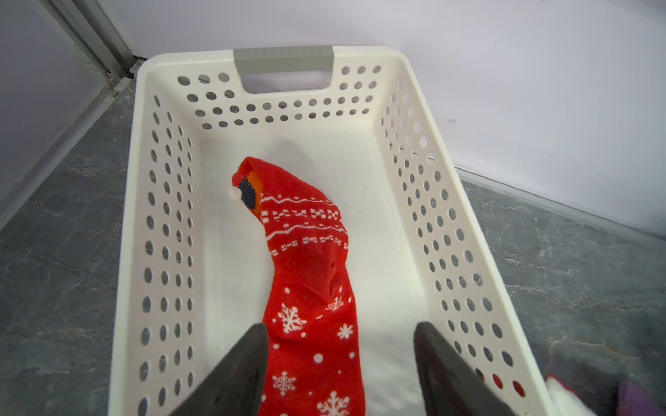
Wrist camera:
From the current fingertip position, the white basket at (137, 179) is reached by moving 0.116m to the left, 0.039m up and 0.066m forward.
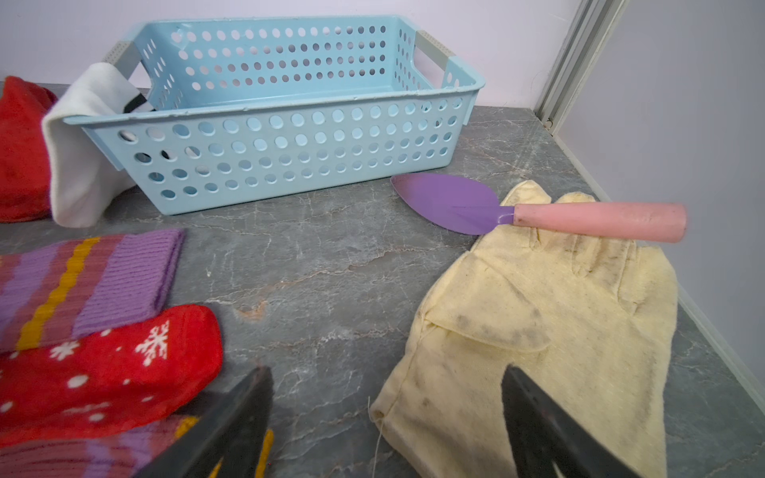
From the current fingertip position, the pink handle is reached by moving 0.145m to the right, 0.006m up and 0.122m forward.
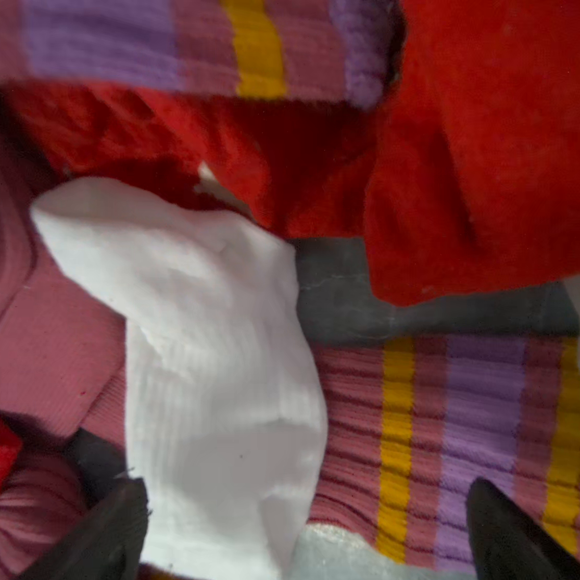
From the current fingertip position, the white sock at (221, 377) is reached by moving 0.025m to the left, 0.022m up and 0.023m forward.
